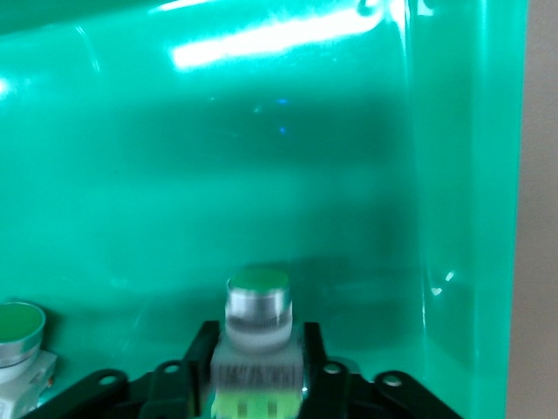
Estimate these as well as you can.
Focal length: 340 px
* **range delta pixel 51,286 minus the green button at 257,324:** 3.8 centimeters.
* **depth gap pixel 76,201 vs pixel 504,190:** 3.6 centimeters.
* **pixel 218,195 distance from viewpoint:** 14.8 centimeters.
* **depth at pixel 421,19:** 11.7 centimeters.
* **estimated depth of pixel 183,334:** 17.6 centimeters.
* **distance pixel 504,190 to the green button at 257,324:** 10.0 centimeters.
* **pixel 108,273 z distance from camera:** 16.4 centimeters.
